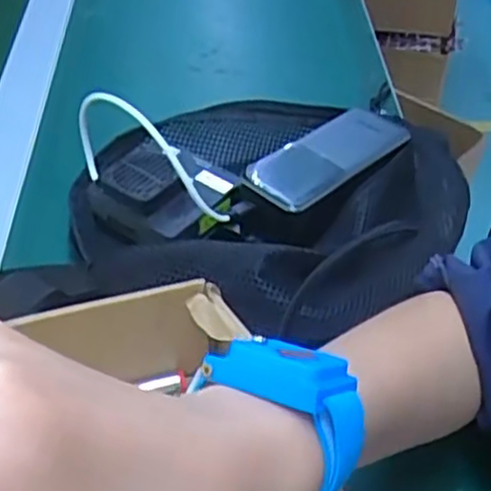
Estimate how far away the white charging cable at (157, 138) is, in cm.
43.5
